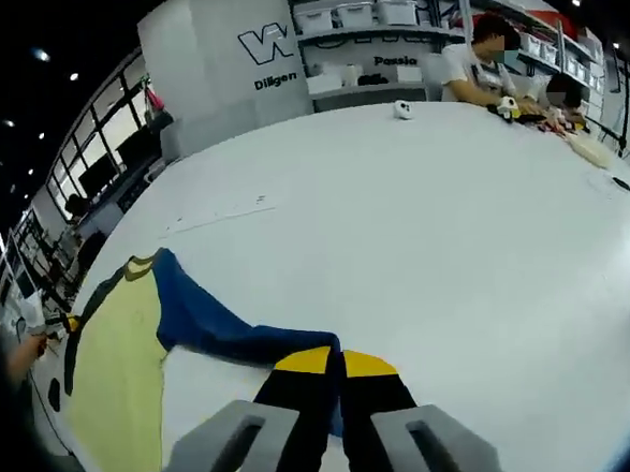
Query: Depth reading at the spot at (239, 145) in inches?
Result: 28.3 inches
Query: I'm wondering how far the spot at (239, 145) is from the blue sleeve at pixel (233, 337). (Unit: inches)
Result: 27.6 inches
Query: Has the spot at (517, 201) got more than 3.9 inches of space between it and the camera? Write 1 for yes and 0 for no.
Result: 1
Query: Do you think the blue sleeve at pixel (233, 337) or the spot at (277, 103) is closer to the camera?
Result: The blue sleeve at pixel (233, 337)
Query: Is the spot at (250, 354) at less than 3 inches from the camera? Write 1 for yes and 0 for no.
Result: 0
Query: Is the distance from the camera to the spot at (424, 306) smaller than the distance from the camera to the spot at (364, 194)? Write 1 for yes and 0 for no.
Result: 1
